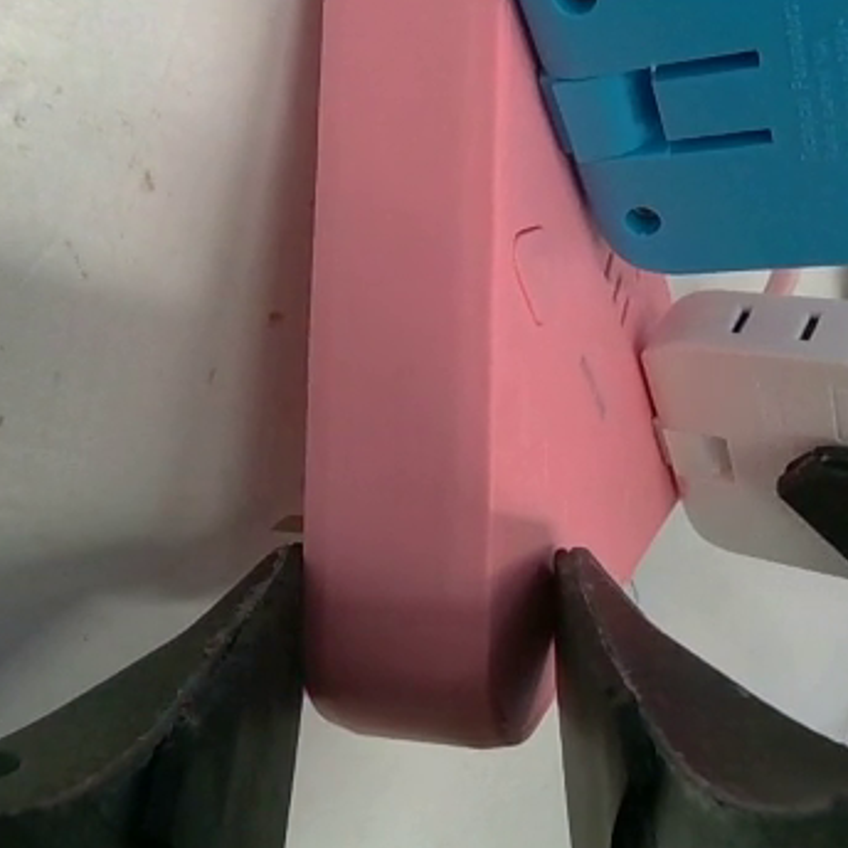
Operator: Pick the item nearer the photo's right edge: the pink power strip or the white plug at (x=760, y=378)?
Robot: The white plug.
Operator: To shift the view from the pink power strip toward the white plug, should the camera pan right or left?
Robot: Right.
